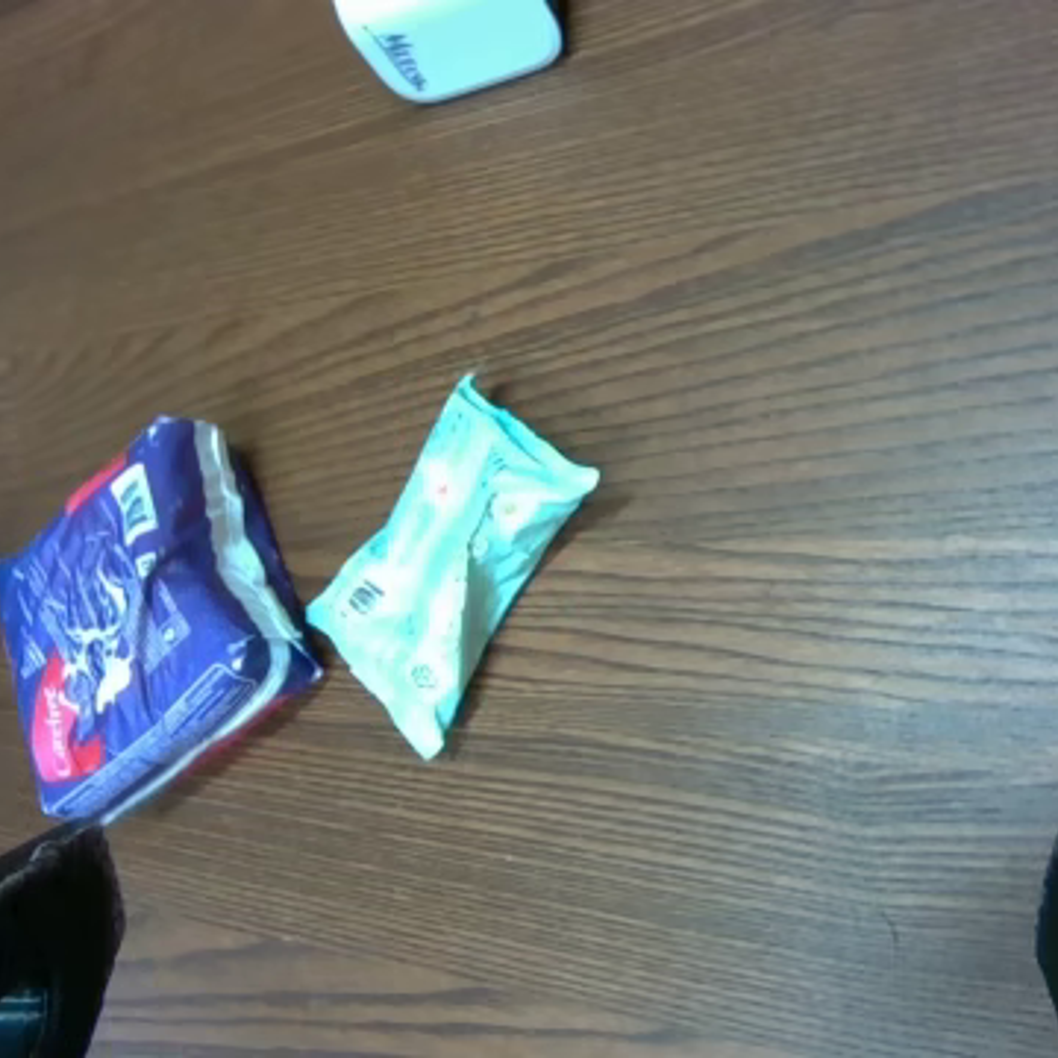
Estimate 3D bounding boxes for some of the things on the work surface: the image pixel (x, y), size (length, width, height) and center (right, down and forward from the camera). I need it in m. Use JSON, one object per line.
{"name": "light blue packet", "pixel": [415, 609], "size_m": [0.120, 0.074, 0.036], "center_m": [-0.026, 0.015, 0.368]}

